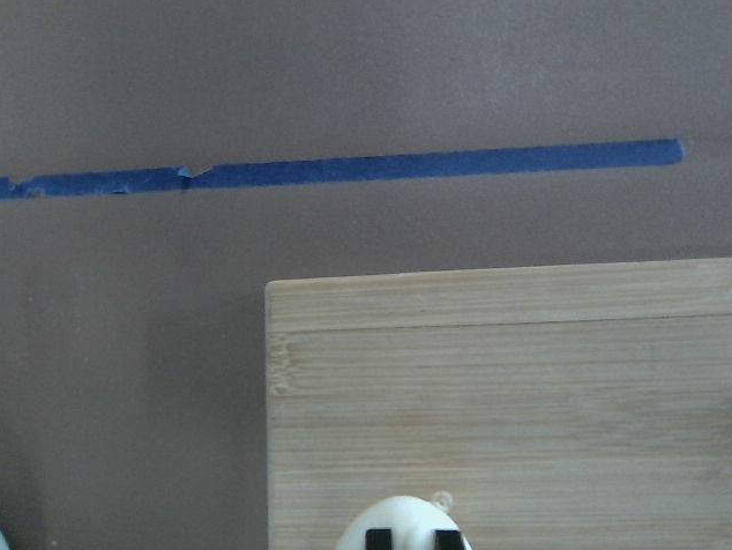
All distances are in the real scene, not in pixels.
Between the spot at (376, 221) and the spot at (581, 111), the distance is 9.2 cm.
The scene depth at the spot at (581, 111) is 21.2 cm.
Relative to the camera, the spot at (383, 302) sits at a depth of 19.6 cm.
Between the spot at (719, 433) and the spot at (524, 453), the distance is 6.5 cm.
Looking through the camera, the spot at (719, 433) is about 17.8 cm away.
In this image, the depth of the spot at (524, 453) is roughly 18.4 cm.
